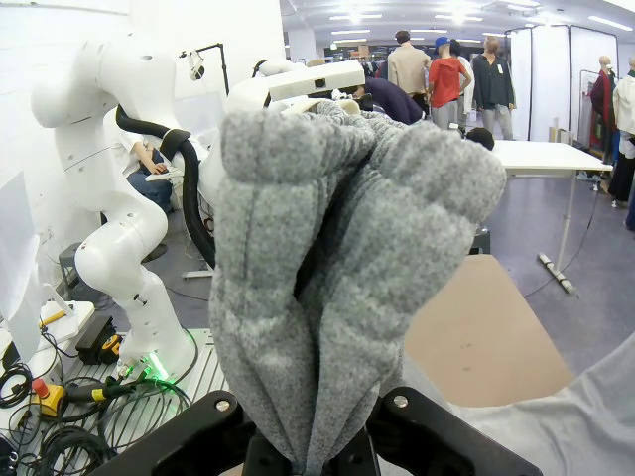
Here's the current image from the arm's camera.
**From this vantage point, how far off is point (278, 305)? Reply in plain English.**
The range from the camera to point (278, 305) is 2.6 in.

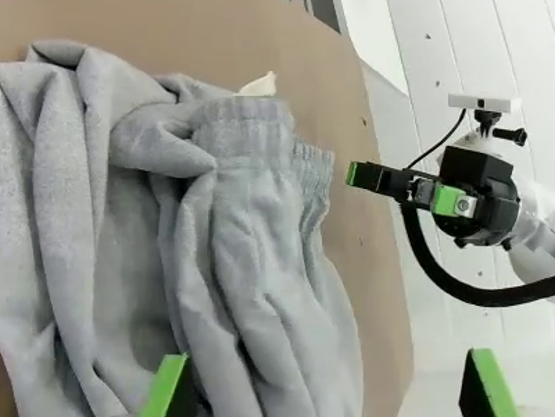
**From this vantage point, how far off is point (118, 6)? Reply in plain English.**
The range from the camera to point (118, 6) is 11.0 in.

